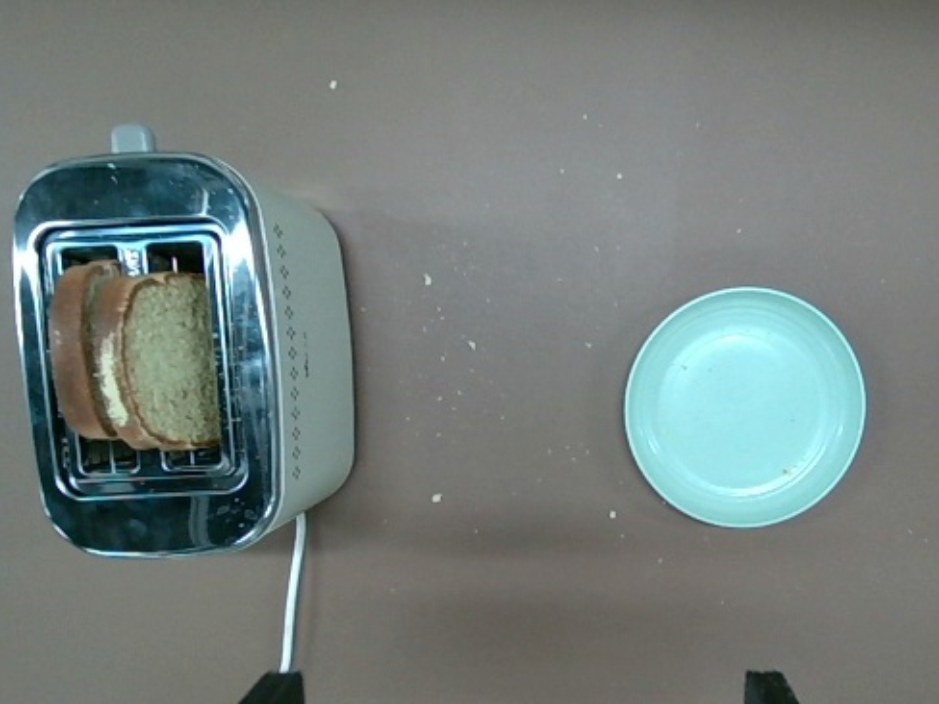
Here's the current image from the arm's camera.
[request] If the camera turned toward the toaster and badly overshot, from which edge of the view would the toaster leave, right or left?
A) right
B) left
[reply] A
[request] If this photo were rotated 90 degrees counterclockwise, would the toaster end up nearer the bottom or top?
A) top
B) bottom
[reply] B
